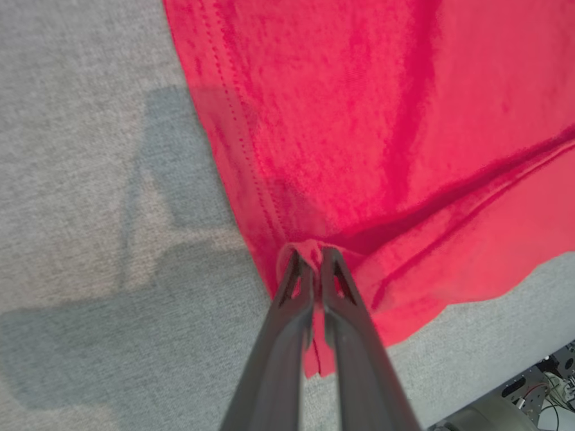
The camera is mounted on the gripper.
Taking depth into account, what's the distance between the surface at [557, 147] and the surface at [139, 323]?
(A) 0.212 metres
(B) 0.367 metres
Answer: A
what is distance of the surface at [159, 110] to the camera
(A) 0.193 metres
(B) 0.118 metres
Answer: B
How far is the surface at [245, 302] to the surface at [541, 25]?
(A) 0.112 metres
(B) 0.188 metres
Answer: B
